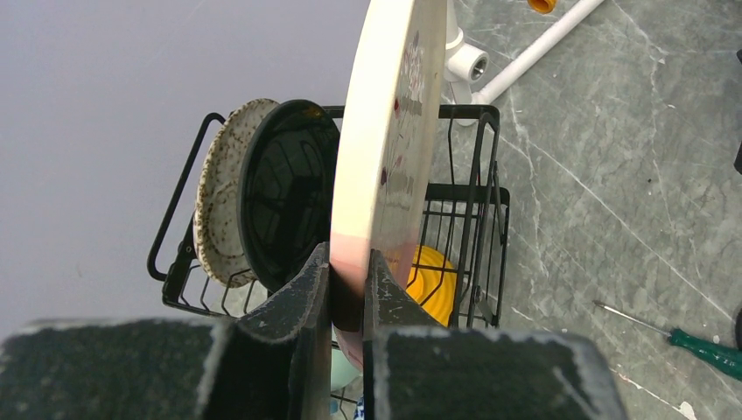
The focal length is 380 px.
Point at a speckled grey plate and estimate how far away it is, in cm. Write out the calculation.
Position in the image: (220, 253)
Edge pixels: (220, 282), (242, 106)
Size in the image = √((242 - 220)² + (282 - 106)²) = 177 px
True size ≈ 14.9 cm
Depth = focal length × true size / size in the image = 380 × 14.9 / 177 = 32.0 cm
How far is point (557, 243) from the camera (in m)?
0.476
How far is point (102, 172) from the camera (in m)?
0.409
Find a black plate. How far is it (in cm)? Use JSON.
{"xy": [287, 174], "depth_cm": 29.5}
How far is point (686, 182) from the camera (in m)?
0.452
